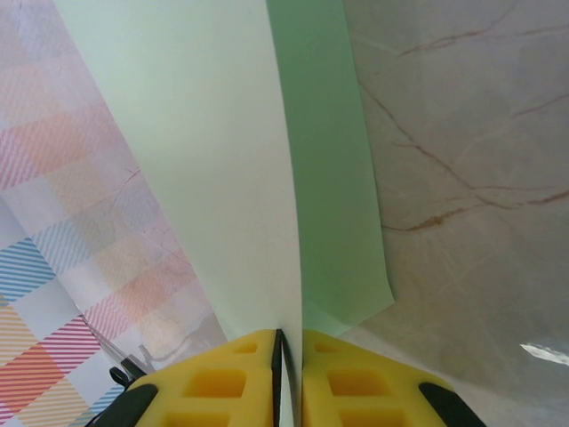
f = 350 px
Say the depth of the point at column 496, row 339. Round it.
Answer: 3 in
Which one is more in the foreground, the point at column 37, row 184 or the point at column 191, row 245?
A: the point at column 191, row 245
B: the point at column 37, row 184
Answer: A
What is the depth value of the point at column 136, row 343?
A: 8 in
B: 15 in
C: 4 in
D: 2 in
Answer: B
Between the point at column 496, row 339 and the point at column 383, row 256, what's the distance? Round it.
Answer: 1 in
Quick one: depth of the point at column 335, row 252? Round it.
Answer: 3 in
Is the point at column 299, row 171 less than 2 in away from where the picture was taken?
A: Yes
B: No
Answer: B
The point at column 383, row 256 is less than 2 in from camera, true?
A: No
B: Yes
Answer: A
